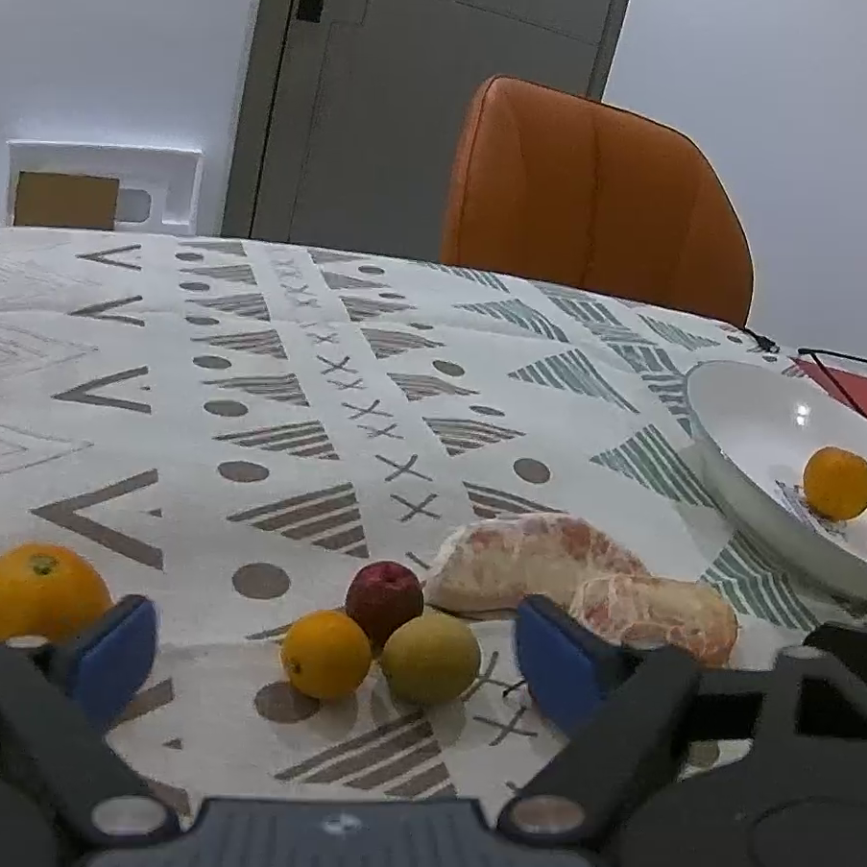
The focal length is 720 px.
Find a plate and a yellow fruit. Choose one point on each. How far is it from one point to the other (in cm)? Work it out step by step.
Plate: at (760, 421), depth ≈ 38.0 cm
Yellow fruit: at (324, 651), depth ≈ 18.6 cm
Gap across the image ≈ 26.8 cm
Depth gap = 38.0 − 18.6 = 19.4 cm
Total distance = √(gap across the image² + depth gap²) = √(26.8² + 19.4²) = 33.1 cm
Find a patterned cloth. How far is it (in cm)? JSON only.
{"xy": [228, 421], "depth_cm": 29.2}
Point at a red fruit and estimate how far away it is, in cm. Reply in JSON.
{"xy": [387, 590], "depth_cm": 21.3}
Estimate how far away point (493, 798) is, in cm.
17.4
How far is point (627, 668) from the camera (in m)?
0.106
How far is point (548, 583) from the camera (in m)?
0.238
